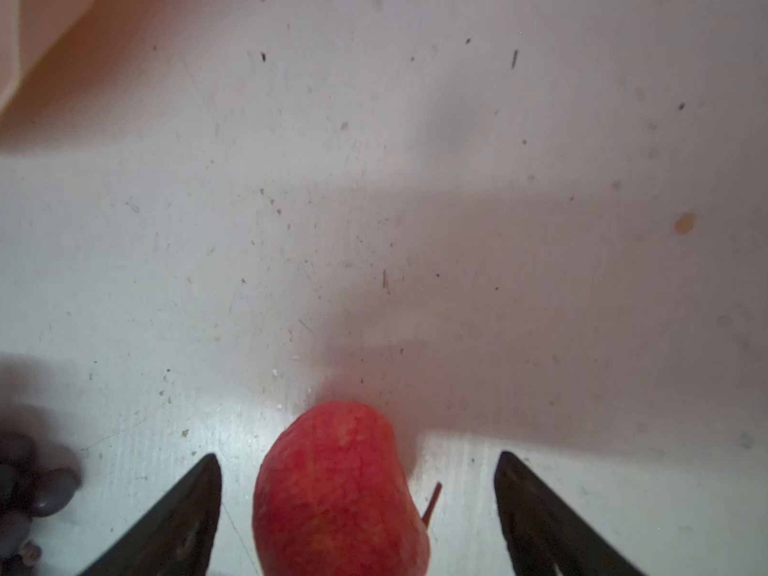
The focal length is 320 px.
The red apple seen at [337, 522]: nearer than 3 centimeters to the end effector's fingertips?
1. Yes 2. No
1. Yes
